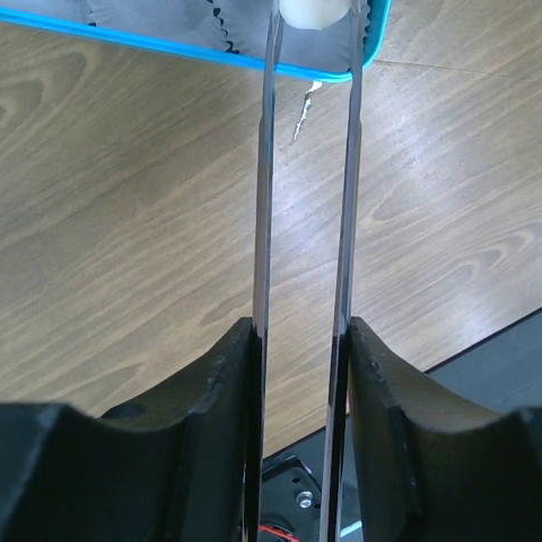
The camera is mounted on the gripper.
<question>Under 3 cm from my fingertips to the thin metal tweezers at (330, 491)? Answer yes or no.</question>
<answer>no</answer>
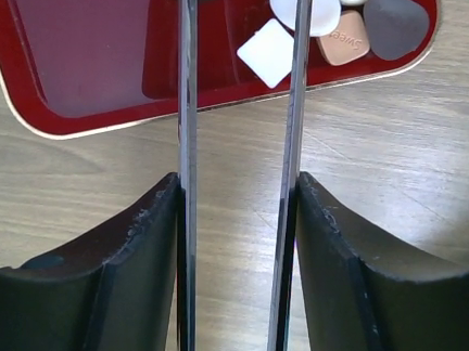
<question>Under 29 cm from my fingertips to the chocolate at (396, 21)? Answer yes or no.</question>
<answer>yes</answer>
